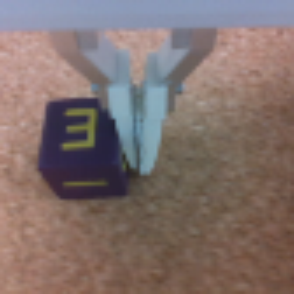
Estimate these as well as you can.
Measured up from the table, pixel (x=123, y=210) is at 0 mm.
